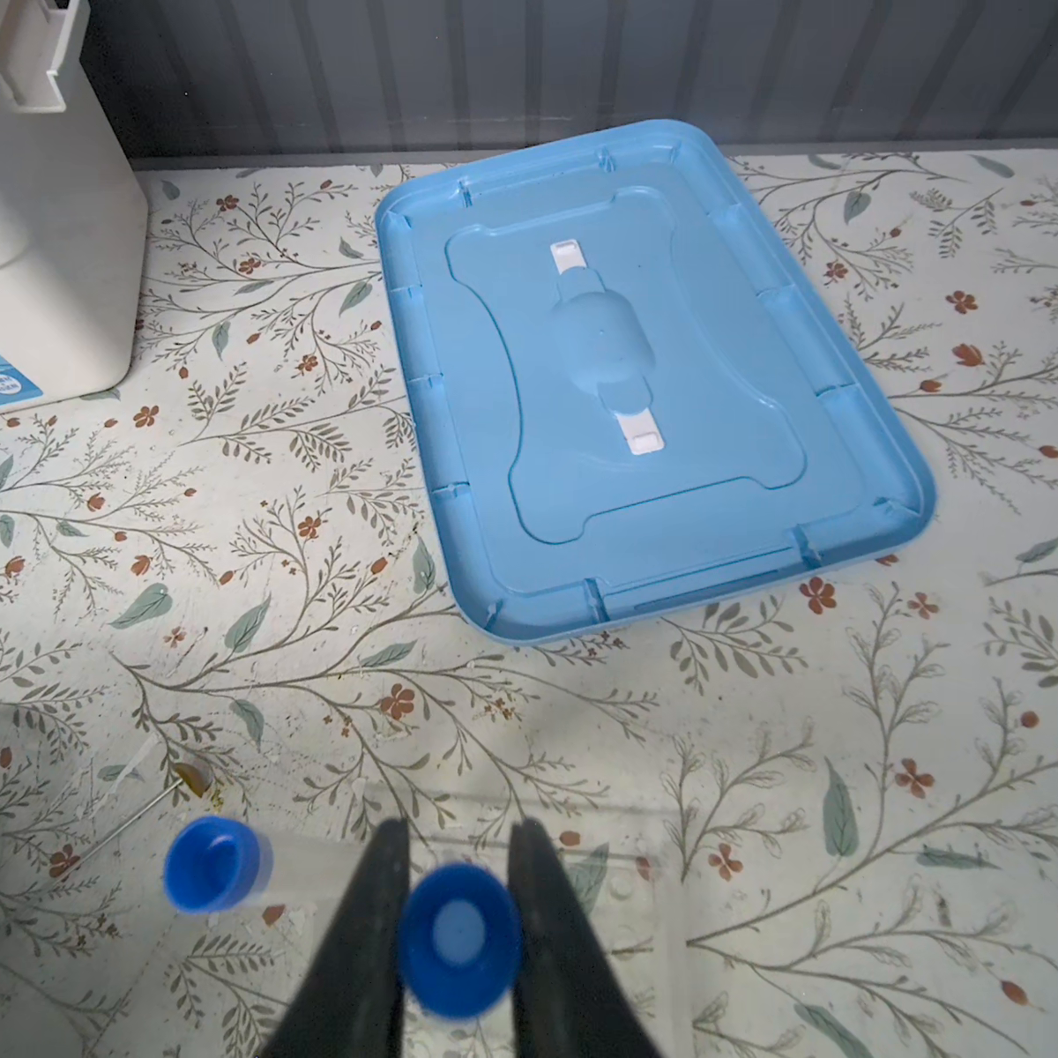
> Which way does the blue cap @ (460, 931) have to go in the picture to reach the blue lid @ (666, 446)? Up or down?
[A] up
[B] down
[A] up
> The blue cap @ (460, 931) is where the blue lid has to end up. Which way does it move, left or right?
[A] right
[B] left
[B] left
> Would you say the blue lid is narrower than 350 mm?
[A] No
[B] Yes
[B] Yes
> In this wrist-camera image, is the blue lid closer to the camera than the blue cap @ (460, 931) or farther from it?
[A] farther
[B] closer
[A] farther
